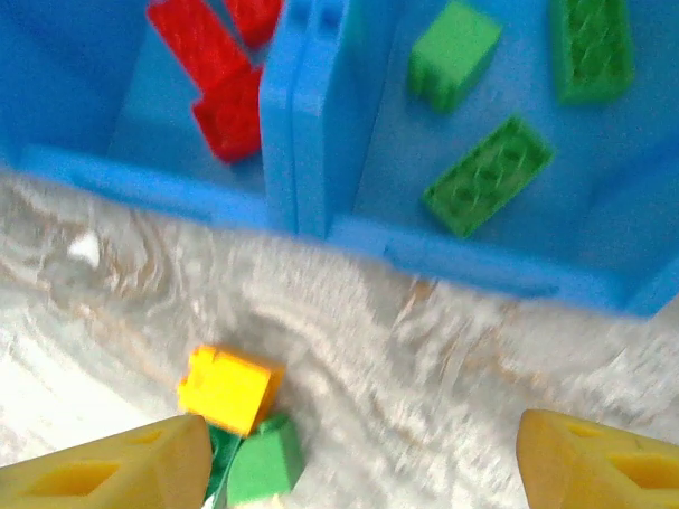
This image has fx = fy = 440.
After mirroring the image left-to-right, which would appear higher, the studs-up red brick near x=254, y=17 or the green sloped brick near x=266, y=469?
a) the studs-up red brick
b) the green sloped brick
a

Asked to hand over the right-hand one of the two as seen in the picture, which would you give, the long green brick near x=593, y=45 or the green sloped brick near x=266, y=469?
a) the green sloped brick
b) the long green brick
b

Suppose the robot picks up the studs-up red brick near x=254, y=17, then the long green brick near x=593, y=45. Which way does its hand move between the picks, left or right?
a) right
b) left
a

If you convert top-origin pixel y to y-up coordinates using y' = height - y, which has the smaller y', the long green brick near x=593, y=45 or the green sloped brick near x=266, y=469?
a) the long green brick
b) the green sloped brick
b

If someone said the camera shows the studs-up red brick near x=254, y=17 on the gripper's left, would you disagree or agree?
a) agree
b) disagree
a

